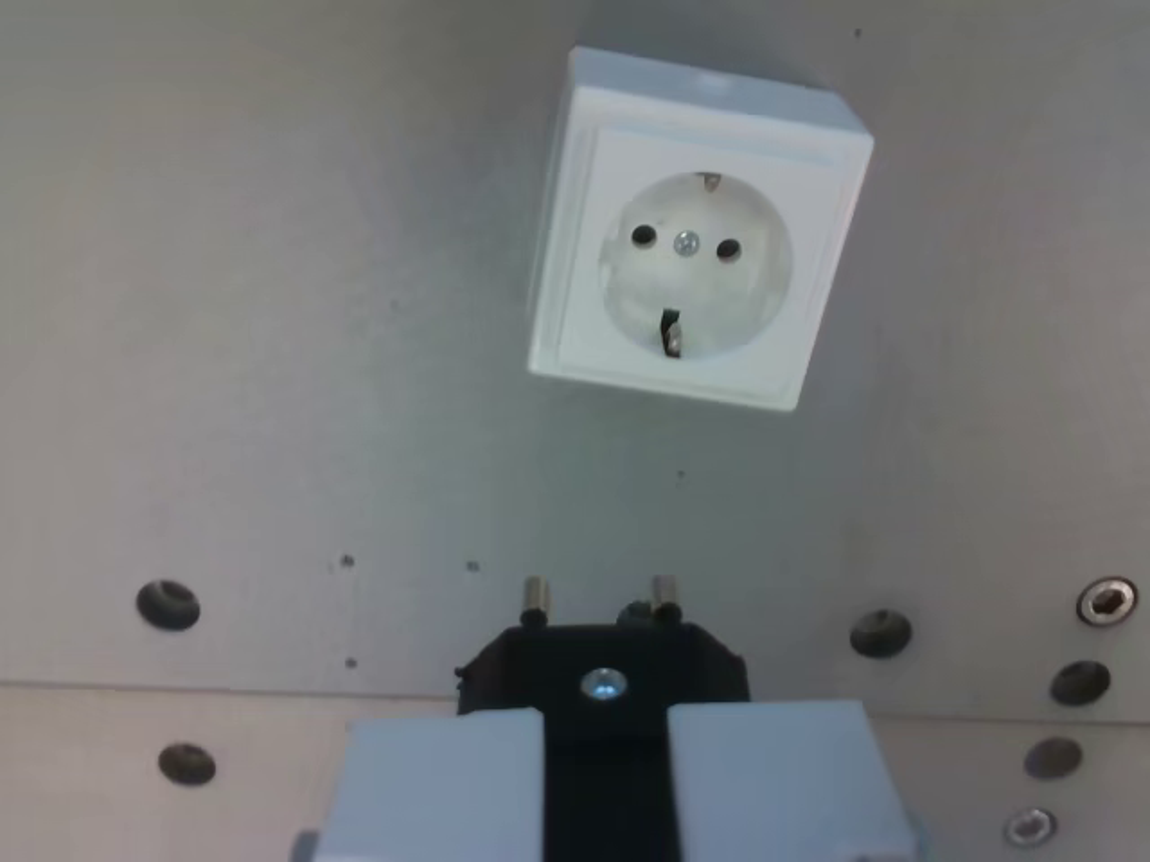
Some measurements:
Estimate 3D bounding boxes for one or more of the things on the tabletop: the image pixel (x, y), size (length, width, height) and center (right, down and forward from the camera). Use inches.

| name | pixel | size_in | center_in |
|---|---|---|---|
| white power socket | [694, 234] | [2.4, 2.3, 2.1] | [0.9, -1.8, 9.6] |

